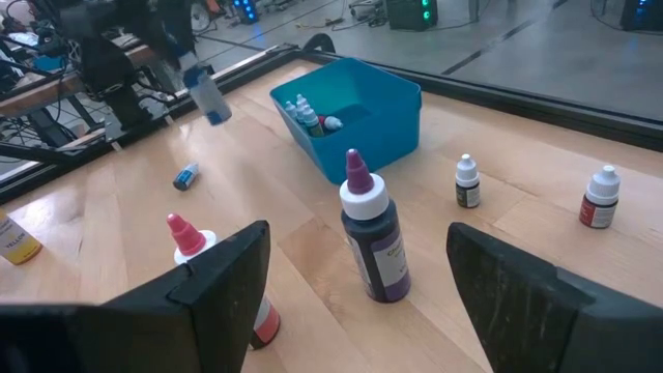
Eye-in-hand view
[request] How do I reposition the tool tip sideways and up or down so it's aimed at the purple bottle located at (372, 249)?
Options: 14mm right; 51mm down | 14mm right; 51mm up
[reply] 14mm right; 51mm down
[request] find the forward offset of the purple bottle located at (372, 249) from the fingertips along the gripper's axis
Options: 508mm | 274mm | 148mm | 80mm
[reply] 80mm
